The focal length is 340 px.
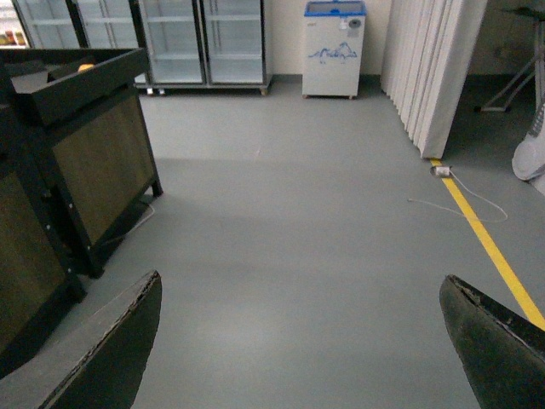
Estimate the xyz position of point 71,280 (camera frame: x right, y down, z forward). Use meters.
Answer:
(-0.671, 0.240, 1.118)

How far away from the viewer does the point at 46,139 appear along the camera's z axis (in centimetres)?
100.5

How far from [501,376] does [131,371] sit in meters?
0.087

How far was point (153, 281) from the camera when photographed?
9.3 centimetres

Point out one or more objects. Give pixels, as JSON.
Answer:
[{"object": "white freezer", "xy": [334, 47]}, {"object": "white partition", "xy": [434, 69]}]

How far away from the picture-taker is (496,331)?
77 mm

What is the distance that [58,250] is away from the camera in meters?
1.075

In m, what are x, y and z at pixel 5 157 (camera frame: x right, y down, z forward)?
(-0.708, -0.136, 0.889)

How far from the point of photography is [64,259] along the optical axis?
1.099 m

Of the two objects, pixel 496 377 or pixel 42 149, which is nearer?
pixel 496 377

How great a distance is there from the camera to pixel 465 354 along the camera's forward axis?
3.48 inches

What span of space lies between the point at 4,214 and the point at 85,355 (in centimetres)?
106.2

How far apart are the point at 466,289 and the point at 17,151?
1127 mm

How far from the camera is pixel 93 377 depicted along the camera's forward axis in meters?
0.068

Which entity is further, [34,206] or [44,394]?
[34,206]

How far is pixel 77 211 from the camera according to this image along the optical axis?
3.734 ft

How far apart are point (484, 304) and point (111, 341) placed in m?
0.088

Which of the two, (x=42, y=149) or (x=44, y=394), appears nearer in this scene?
(x=44, y=394)
